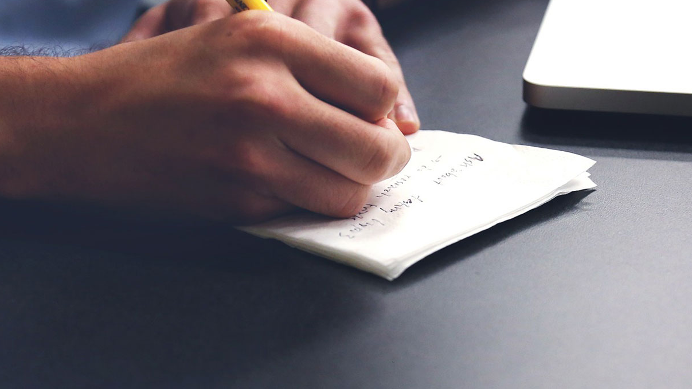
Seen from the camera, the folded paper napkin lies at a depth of 20.1 inches.
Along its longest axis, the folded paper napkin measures 5.6 inches.
